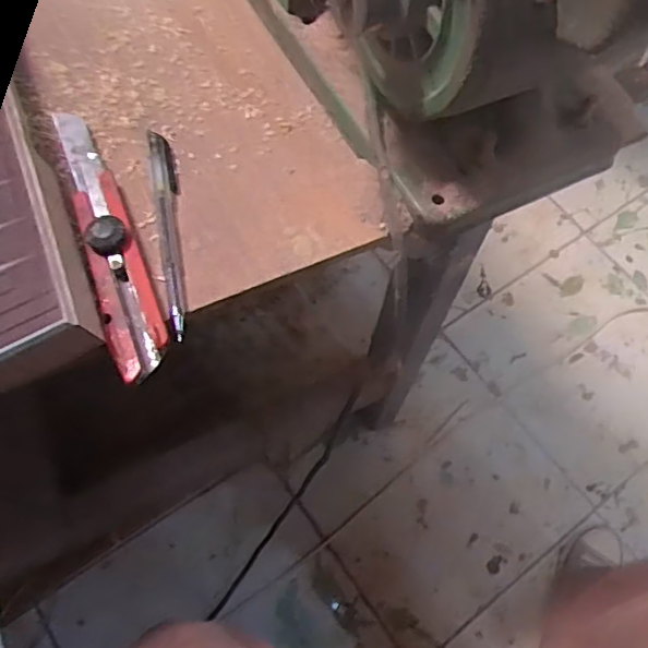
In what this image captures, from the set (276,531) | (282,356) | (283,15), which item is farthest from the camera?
(282,356)

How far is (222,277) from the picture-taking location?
35.2 cm

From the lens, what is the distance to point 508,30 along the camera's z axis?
27.1 centimetres

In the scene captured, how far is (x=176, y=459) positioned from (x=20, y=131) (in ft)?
1.823

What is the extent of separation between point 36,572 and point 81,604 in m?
0.113

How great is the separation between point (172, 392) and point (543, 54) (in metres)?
0.886

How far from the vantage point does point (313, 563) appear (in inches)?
36.96

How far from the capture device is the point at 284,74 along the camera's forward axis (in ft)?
1.406

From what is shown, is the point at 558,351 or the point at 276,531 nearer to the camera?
the point at 276,531

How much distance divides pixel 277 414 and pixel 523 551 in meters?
0.457

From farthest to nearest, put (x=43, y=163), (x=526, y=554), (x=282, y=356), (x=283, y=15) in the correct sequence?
(x=282, y=356), (x=526, y=554), (x=283, y=15), (x=43, y=163)

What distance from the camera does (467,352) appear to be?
1.123m

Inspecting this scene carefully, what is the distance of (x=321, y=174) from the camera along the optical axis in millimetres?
386

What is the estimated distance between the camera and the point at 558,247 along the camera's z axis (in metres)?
1.256

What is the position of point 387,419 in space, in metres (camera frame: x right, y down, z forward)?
(0.104, 0.156, 0.997)

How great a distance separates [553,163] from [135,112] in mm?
270

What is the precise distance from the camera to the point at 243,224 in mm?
367

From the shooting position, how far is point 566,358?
3.778 feet

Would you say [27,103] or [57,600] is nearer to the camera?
[27,103]

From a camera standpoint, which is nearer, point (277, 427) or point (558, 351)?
point (277, 427)

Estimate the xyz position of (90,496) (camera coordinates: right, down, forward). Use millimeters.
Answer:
(-294, 217, 768)

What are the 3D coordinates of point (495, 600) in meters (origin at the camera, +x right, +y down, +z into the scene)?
(0.268, 0.432, 0.954)

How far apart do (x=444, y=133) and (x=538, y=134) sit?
0.192 ft
